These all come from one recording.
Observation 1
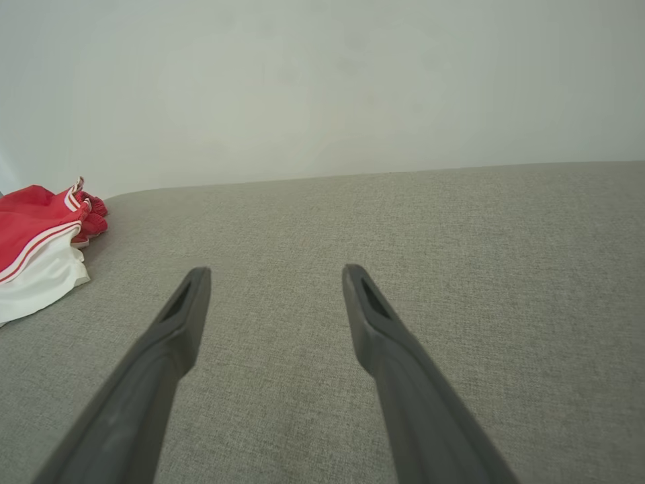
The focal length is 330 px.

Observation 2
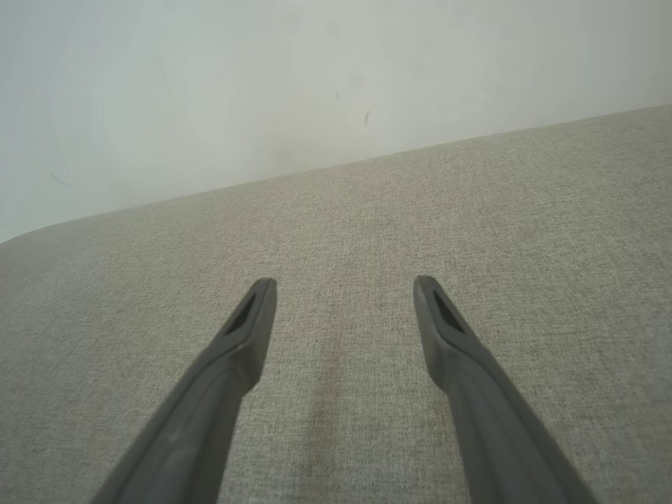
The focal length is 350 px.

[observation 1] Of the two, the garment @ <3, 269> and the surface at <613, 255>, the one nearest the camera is the surface at <613, 255>.
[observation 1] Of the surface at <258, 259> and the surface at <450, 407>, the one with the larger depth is the surface at <258, 259>.
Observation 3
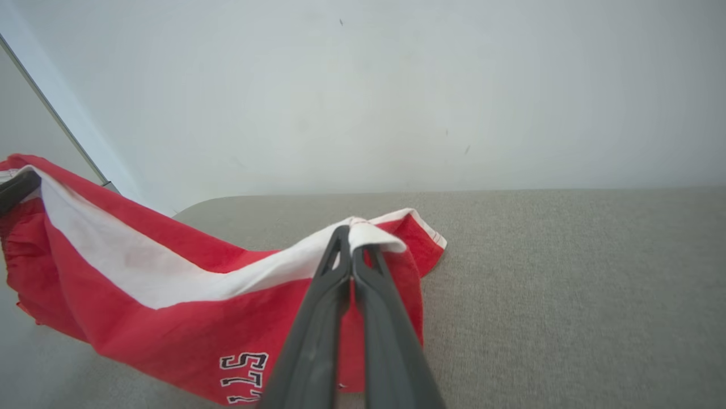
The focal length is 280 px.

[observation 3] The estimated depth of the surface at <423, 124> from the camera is 0.470 metres.
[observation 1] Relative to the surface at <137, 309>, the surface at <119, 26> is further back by 0.271 metres.
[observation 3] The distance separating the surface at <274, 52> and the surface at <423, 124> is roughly 0.297 metres.
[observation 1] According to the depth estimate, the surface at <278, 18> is 0.457 metres from the camera.
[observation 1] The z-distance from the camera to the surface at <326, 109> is 0.513 metres.
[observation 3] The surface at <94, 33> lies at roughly 0.631 metres from the camera.
